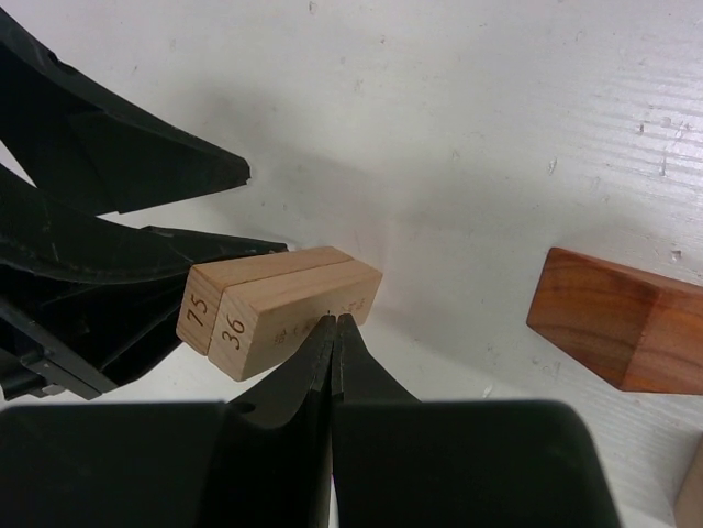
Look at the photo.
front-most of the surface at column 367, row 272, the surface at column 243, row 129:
surface at column 367, row 272
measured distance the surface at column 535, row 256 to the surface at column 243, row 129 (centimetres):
14.4
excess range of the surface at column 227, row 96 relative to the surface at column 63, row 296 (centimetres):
9.4
